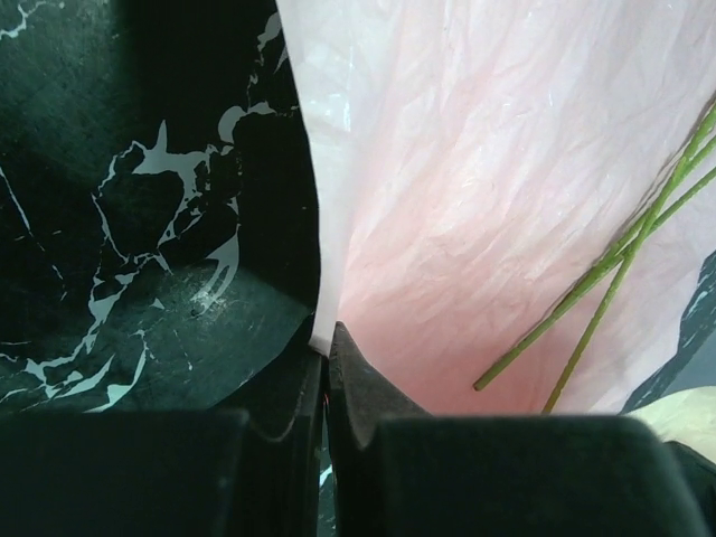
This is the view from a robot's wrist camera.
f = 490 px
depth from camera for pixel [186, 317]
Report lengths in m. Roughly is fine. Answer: Roughly 0.15 m
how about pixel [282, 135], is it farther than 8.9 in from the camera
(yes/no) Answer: No
